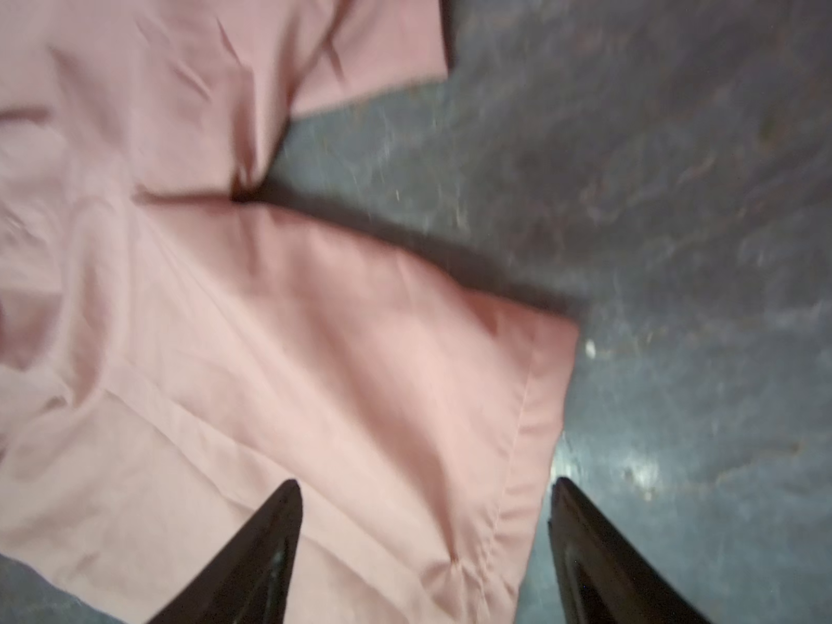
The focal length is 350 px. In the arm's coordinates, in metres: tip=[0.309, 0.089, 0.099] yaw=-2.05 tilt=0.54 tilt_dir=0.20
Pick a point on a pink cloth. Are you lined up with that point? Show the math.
Pink cloth: pixel (182, 347)
Spot straight below the gripper: (471, 412)
Gap right in the picture ≈ -0.175 m
Gap up in the picture ≈ 0.018 m
Picture right, in the arm's axes = (cos(yaw), sin(yaw)) = (cos(-2.05), sin(-2.05)) = (-0.461, -0.887)
Picture up, in the arm's axes = (-sin(yaw), cos(yaw)) = (0.887, -0.461)
Move = gap right * picture right + gap up * picture up = -0.175 * (-0.461, -0.887) + 0.018 * (0.887, -0.461) = (0.097, 0.147) m
New position = tip + move = (0.309, 0.089) + (0.097, 0.147) = (0.406, 0.236) m
Distance to move = sqrt(0.097^2 + 0.147^2) = 0.176 m
Lined up (within 0.02 m)? 0.176 >= 0.02, so no
